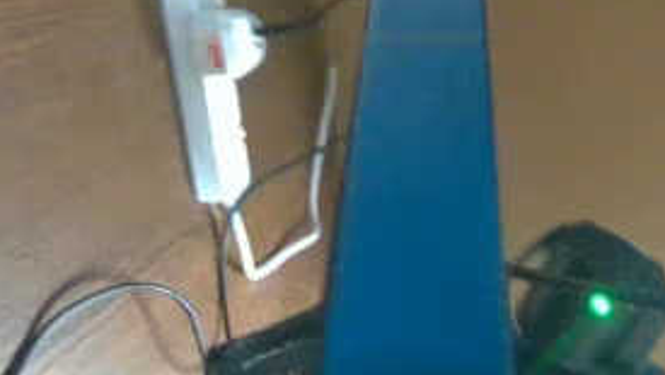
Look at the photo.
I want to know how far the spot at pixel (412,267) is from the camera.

0.069 m

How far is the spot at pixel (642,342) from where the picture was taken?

0.397 m

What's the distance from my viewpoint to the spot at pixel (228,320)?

0.689 m

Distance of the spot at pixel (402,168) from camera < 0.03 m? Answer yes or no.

no

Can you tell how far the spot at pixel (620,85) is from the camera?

0.889 m

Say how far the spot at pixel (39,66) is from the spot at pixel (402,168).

0.431 m

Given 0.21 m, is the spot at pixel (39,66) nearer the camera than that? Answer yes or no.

no

